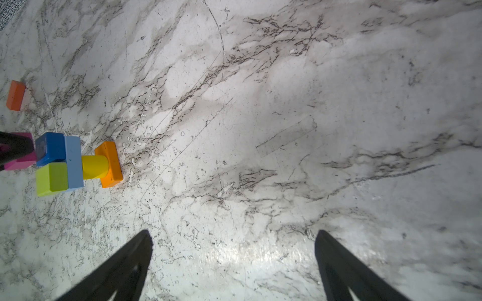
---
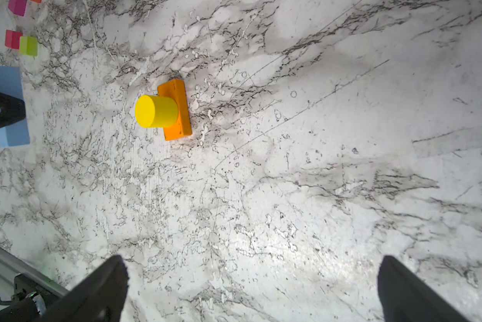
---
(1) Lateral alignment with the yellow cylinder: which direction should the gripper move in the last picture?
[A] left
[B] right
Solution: A
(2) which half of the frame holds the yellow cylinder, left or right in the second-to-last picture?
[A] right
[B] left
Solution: B
